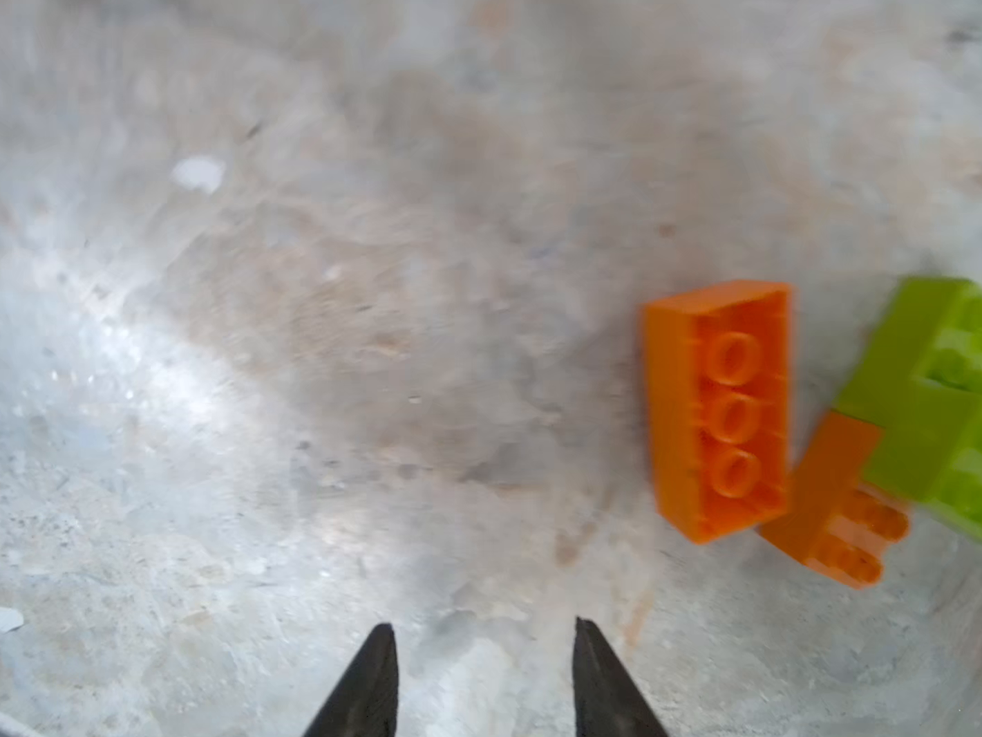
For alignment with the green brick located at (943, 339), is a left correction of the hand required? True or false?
false
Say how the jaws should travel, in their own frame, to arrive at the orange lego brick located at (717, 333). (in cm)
6.1 centimeters right, then 4.3 centimeters up, then 5.1 centimeters forward
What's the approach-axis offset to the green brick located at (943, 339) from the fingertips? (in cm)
about 7.2 centimeters
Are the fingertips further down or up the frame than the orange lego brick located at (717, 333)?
down
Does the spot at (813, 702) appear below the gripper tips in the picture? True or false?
true
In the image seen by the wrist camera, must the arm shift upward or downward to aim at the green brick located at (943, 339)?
up
